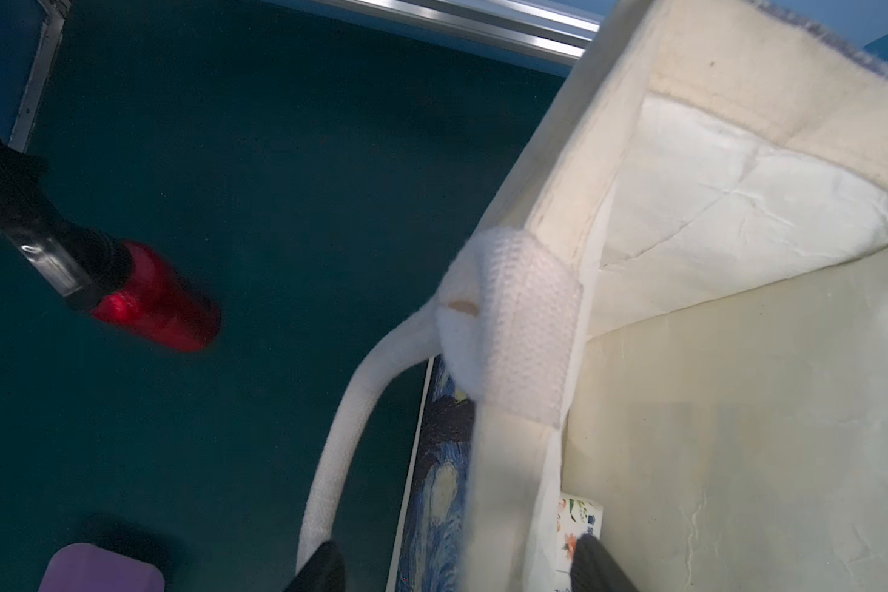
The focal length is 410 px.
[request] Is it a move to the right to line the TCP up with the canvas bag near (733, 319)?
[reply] yep
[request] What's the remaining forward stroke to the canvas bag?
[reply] 0.138 m
